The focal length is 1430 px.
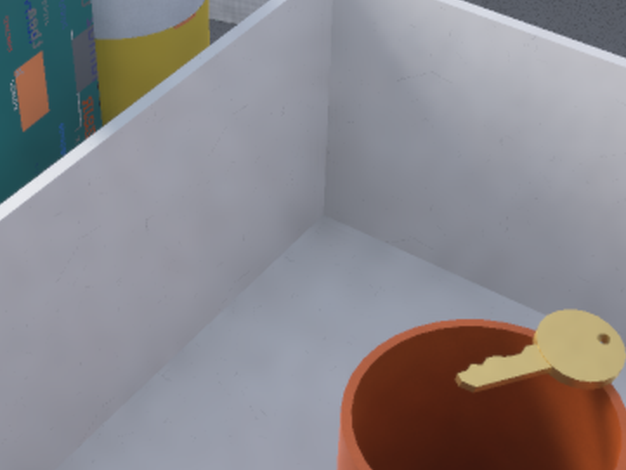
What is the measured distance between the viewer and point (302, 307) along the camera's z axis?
0.545 meters

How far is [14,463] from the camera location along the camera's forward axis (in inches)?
18.03

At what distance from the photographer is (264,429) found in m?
0.498

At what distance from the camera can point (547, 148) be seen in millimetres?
501

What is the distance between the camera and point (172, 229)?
1.594 feet

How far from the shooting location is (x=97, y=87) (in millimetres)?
492

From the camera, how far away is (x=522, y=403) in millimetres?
440
